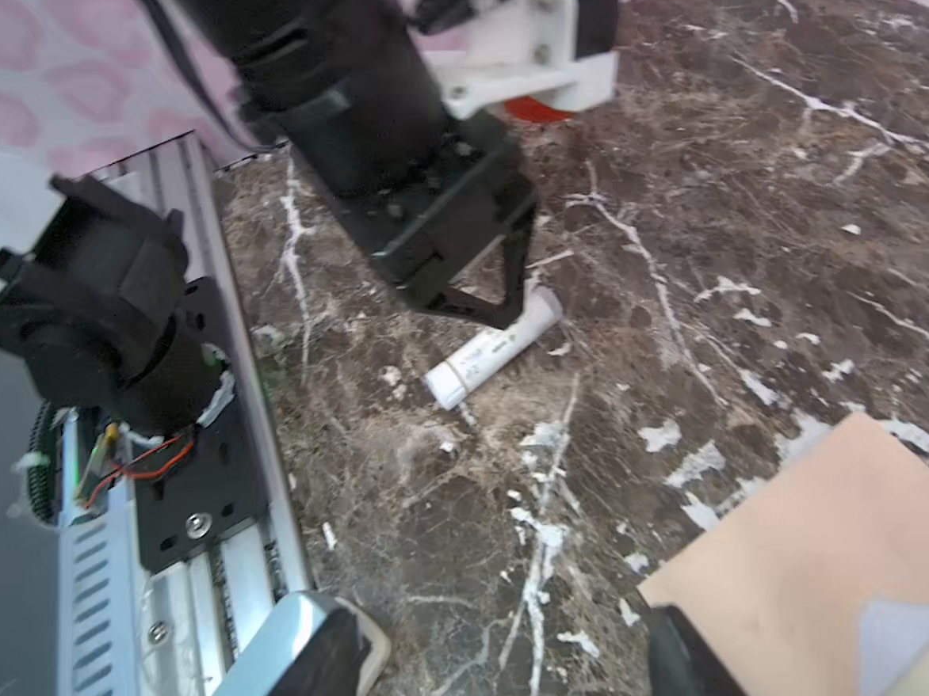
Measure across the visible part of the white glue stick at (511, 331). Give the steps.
Physical span ≈ 9.8 cm
Edges: (434, 395), (555, 296)
Apparent span = √((555 - 434)² + (395 - 296)²) = 156 px
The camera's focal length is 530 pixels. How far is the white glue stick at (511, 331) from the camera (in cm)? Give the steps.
Depth = focal length × physical span / apparent span = 530 × 9.8 / 156 = 33.3 cm
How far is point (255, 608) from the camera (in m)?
0.284
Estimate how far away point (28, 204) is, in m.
0.239
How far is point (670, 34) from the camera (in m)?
0.566
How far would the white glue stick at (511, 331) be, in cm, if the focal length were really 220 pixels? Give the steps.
Depth = focal length × physical span / apparent span = 220 × 9.8 / 156 = 13.8 cm
